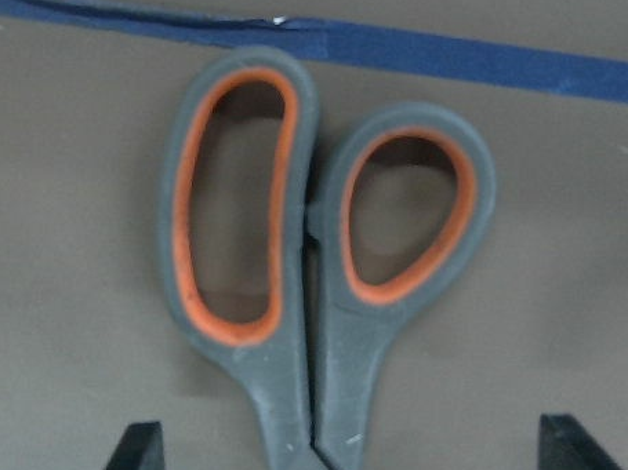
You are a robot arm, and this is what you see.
Please report the distance between the lens and the spot at pixel <199, 76>.
A. 263 mm B. 853 mm C. 474 mm D. 146 mm
D
What is the distance between the camera and the spot at pixel <163, 57>?
A. 77 mm B. 282 mm C. 147 mm
C
The spot at pixel <32, 324> is how far from the camera?
A. 156 mm B. 241 mm
A
How distant is the spot at pixel <32, 324> from the spot at pixel <199, 76>?
A. 110 mm B. 73 mm
B
Guess how far the spot at pixel <319, 95> is from the lens.
A. 34 mm B. 152 mm C. 72 mm
B
Work out how far the spot at pixel <191, 88> is from the spot at pixel <391, 412>.
A. 46 mm B. 410 mm C. 96 mm D. 198 mm
C
how far away is the spot at pixel <191, 88> from the camera in this shot
A. 147 mm B. 50 mm C. 86 mm
A
